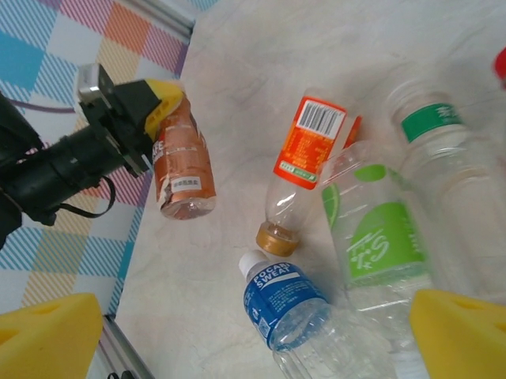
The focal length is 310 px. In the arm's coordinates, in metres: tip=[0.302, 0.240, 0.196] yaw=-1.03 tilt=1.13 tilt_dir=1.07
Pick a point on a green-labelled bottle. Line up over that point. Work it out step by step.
Green-labelled bottle: pixel (378, 238)
Where the gripper would land: (456, 320)
Error right in the image ≈ -0.015 m
Error up in the image ≈ 0.049 m
Image right, in the arm's axes = (cos(yaw), sin(yaw)) = (cos(-1.03), sin(-1.03)) = (0.515, -0.857)
Image up, in the arm's axes = (-sin(yaw), cos(yaw)) = (0.857, 0.515)
Move = error right × image right + error up × image up = -0.015 × (0.515, -0.857) + 0.049 × (0.857, 0.515) = (0.034, 0.038) m
New position = tip + move = (0.302, 0.240) + (0.034, 0.038) = (0.336, 0.278) m
Distance to move = √(0.034² + 0.038²) = 0.051 m
Lined up to begin with (within 0.02 m)? 0.051 ≥ 0.02, so no
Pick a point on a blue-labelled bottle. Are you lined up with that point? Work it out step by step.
Blue-labelled bottle: pixel (286, 300)
Where the gripper would land: (456, 320)
Error right in the image ≈ -0.099 m
Error up in the image ≈ 0.018 m
Image right, in the arm's axes = (cos(yaw), sin(yaw)) = (cos(-1.03), sin(-1.03)) = (0.515, -0.857)
Image up, in the arm's axes = (-sin(yaw), cos(yaw)) = (0.857, 0.515)
Move = error right × image right + error up × image up = -0.099 × (0.515, -0.857) + 0.018 × (0.857, 0.515) = (-0.036, 0.094) m
New position = tip + move = (0.302, 0.240) + (-0.036, 0.094) = (0.266, 0.334) m
Distance to move = √((-0.036)² + 0.094²) = 0.101 m
Lined up (within 0.02 m)? 0.101 ≥ 0.02, so no
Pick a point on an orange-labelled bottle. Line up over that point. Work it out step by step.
Orange-labelled bottle: pixel (311, 155)
Where the gripper would land: (456, 320)
Error right in the image ≈ -0.062 m
Error up in the image ≈ 0.134 m
Image right, in the arm's axes = (cos(yaw), sin(yaw)) = (cos(-1.03), sin(-1.03)) = (0.515, -0.857)
Image up, in the arm's axes = (-sin(yaw), cos(yaw)) = (0.857, 0.515)
Move = error right × image right + error up × image up = -0.062 × (0.515, -0.857) + 0.134 × (0.857, 0.515) = (0.083, 0.122) m
New position = tip + move = (0.302, 0.240) + (0.083, 0.122) = (0.385, 0.362) m
Distance to move = √(0.083² + 0.122²) = 0.148 m
Lined up to begin with (within 0.02 m)? 0.148 ≥ 0.02, so no
